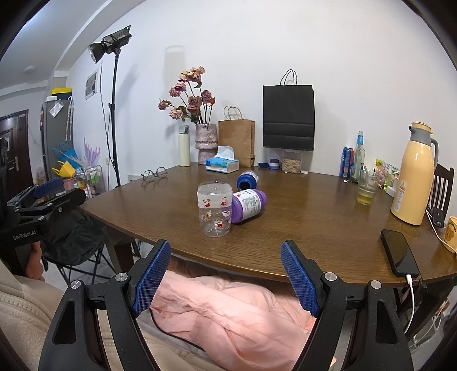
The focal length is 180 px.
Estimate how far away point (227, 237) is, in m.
0.331
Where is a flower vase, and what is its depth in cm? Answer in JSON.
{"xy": [207, 131], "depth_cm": 93.2}
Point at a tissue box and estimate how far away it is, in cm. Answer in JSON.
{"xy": [216, 164], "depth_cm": 81.5}
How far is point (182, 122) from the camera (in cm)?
109.2
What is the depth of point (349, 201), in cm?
48.0
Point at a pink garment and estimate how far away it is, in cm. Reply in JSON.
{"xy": [248, 327], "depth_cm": 17.5}
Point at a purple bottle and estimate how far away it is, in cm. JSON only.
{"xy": [248, 202], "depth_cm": 36.1}
